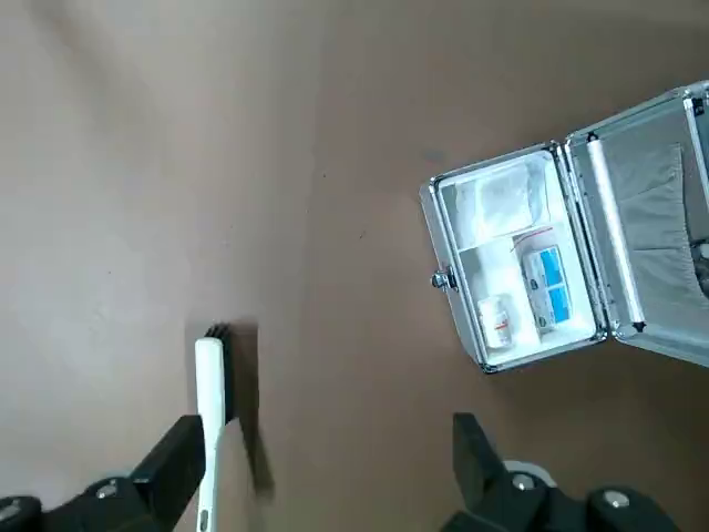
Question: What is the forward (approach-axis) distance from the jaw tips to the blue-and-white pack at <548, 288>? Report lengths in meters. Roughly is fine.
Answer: 0.38

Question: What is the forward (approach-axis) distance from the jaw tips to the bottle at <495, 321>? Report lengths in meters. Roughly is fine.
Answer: 0.36

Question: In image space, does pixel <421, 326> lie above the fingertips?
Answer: yes

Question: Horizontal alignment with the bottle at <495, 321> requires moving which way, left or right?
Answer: right

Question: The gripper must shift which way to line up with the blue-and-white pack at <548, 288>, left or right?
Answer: right

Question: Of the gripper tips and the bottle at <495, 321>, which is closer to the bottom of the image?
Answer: the gripper tips

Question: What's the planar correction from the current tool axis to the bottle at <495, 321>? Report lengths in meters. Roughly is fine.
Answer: right: 0.18 and down: 0.05

